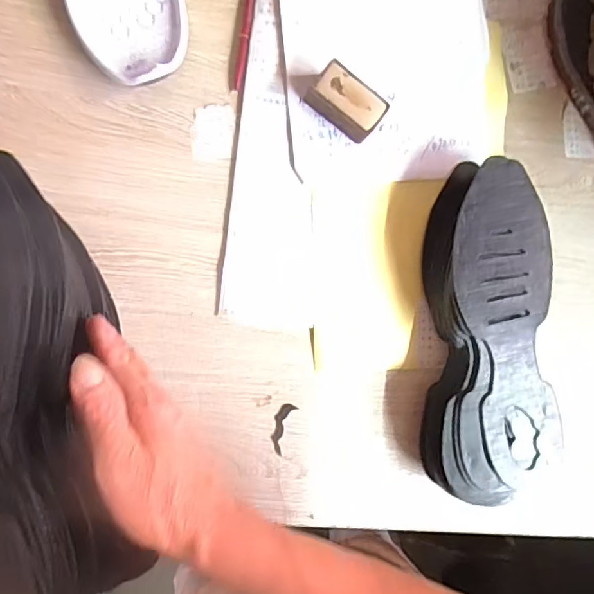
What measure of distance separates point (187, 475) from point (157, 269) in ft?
0.707

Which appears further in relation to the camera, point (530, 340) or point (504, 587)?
point (504, 587)

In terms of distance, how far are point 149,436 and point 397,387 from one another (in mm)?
266

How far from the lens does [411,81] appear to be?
0.478m

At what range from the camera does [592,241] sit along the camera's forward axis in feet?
1.709

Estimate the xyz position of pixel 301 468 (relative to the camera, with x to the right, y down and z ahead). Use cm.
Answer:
(0.4, 15.8, 45.3)

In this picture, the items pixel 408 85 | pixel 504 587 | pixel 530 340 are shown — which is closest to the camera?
pixel 530 340

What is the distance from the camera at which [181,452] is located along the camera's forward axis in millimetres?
290

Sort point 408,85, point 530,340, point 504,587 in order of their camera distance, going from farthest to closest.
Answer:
point 504,587 → point 408,85 → point 530,340

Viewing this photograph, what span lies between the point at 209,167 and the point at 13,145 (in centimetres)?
16.9

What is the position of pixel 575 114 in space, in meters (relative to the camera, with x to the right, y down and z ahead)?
(0.293, -0.192, 0.518)

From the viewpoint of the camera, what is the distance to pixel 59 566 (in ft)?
0.950

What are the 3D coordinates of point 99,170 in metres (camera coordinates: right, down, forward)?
(-0.178, -0.114, 0.446)

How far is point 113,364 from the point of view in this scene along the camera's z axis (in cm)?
31.3

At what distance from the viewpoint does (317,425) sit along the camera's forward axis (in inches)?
18.23

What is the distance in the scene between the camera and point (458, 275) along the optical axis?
429 millimetres

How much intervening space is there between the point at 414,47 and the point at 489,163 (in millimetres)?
144

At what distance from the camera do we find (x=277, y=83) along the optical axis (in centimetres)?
46.3

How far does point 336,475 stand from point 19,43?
484 mm

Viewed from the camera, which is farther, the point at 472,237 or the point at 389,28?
the point at 389,28

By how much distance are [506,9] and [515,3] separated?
0.043 feet

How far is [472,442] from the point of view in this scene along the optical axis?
1.415 ft
